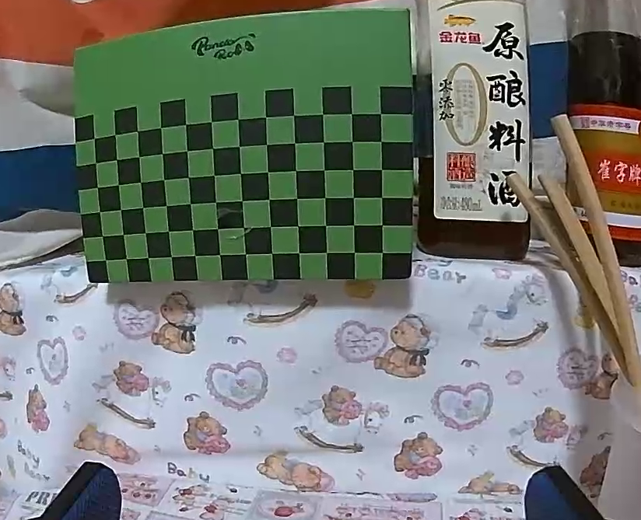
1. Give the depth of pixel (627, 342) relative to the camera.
About 19.8cm
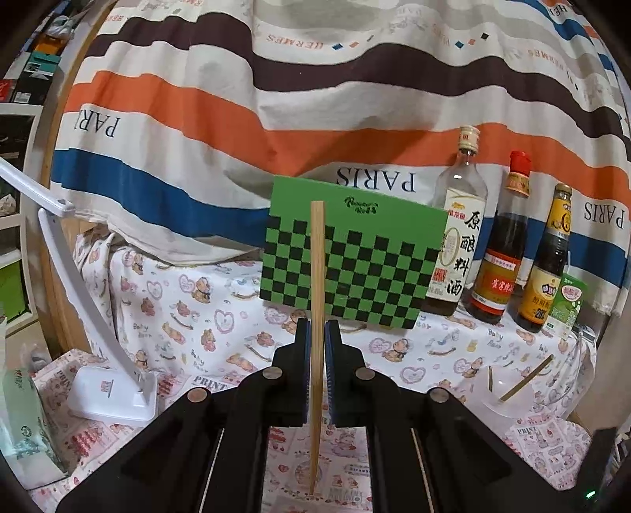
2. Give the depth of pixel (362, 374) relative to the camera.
About 7.7cm
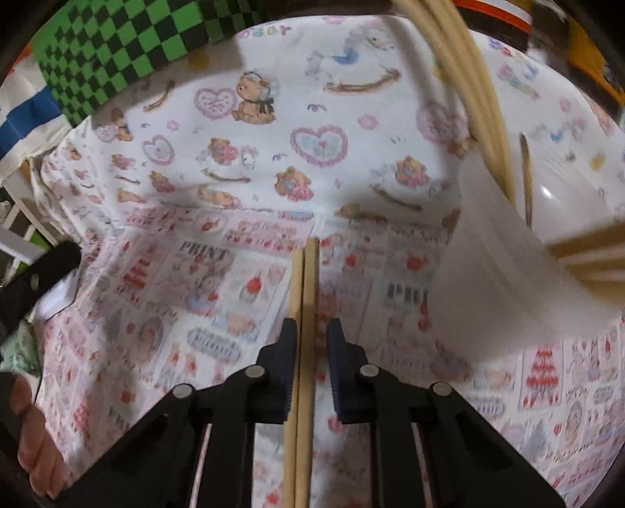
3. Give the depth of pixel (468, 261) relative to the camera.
About 7.9cm
